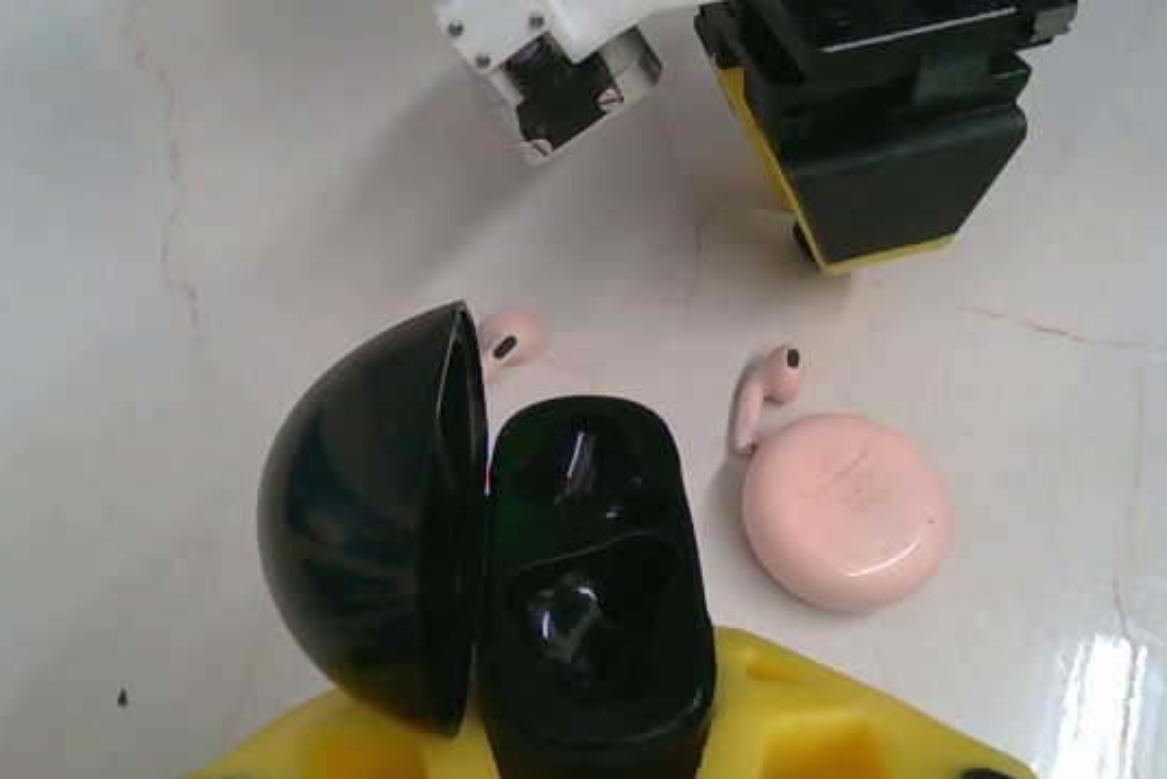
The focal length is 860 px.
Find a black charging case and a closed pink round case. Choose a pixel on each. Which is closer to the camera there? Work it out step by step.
Black charging case: at (594, 607), depth ≈ 8.3 cm
Closed pink round case: at (845, 509), depth ≈ 20.0 cm
Comparison: 8.3 < 20.0
Answer: black charging case
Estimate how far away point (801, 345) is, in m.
0.251
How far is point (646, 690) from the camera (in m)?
0.073
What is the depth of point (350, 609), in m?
0.067
